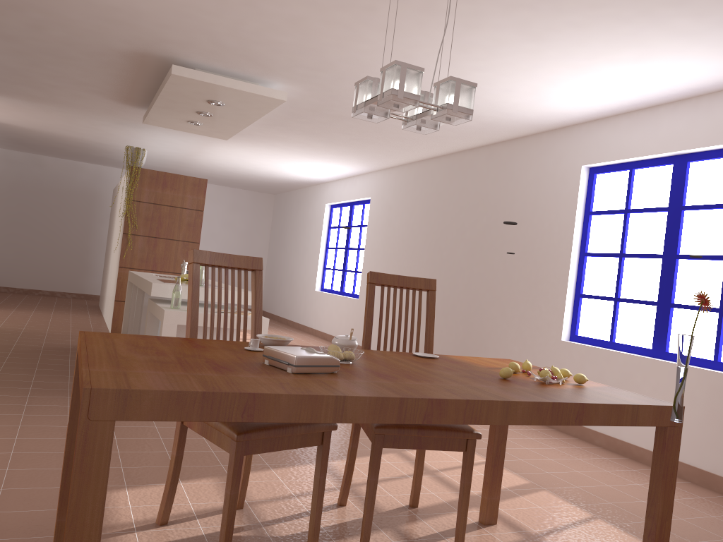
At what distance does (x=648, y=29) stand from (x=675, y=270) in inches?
69.1

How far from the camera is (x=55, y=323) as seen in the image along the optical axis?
7747 millimetres

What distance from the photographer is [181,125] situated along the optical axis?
6458 millimetres

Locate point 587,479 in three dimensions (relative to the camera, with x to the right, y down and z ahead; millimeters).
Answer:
(1330, 1230, 3692)

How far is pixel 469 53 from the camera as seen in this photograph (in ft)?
12.9

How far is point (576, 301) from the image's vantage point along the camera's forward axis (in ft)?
16.7

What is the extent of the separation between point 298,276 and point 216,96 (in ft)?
20.2

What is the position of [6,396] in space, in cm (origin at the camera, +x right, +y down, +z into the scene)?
(-226, 80, 398)

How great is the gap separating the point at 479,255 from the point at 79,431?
528cm

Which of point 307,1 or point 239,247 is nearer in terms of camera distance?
point 307,1

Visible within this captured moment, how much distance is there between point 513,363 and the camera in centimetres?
236

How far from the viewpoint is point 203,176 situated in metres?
11.5

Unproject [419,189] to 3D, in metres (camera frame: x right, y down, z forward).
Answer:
(0.69, -0.98, 7.50)

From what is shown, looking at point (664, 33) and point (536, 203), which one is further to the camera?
point (536, 203)

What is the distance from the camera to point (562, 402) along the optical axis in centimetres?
182

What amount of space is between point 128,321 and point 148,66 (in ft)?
8.84

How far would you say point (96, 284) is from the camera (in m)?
11.6

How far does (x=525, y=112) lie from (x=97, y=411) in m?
4.46

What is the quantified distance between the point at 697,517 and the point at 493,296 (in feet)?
9.69

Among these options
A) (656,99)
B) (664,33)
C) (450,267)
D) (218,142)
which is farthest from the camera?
(218,142)

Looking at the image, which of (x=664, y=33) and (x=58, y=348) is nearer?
(x=664, y=33)

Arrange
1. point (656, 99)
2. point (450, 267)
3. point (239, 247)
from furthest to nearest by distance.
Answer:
point (239, 247), point (450, 267), point (656, 99)

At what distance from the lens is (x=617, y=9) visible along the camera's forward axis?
3.10 metres
